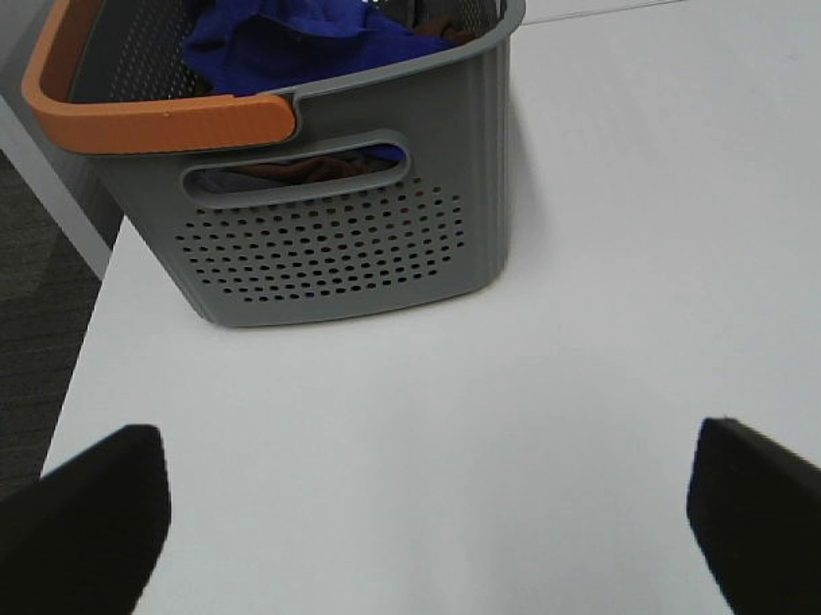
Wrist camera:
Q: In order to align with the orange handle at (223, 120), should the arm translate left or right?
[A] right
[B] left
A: [B] left
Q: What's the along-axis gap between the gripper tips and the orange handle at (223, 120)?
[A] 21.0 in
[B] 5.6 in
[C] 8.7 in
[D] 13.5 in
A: [C] 8.7 in
